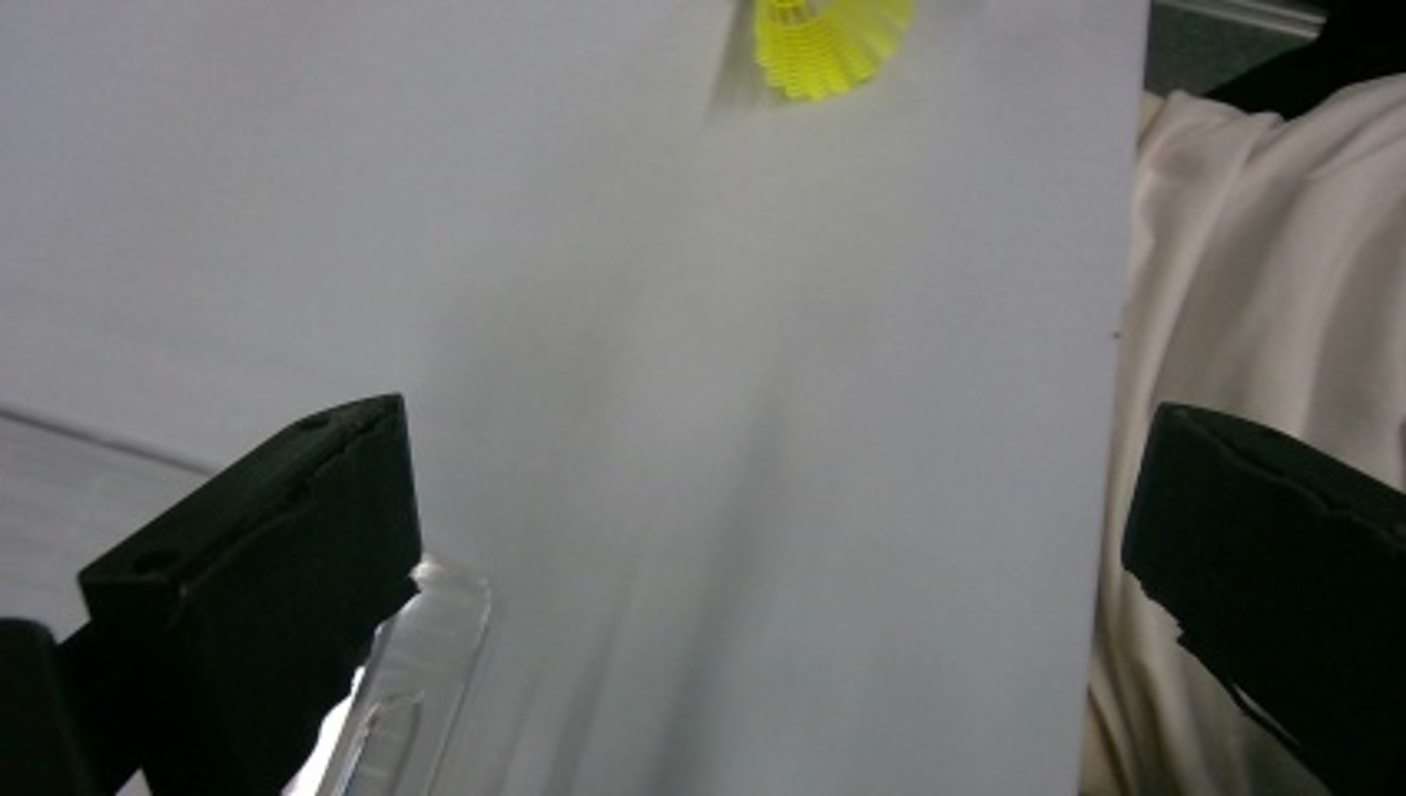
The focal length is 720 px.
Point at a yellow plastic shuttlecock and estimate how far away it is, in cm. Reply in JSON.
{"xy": [827, 41], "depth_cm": 28.8}
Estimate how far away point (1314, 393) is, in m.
0.245
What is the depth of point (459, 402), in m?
0.247
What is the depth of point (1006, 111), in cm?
29.2
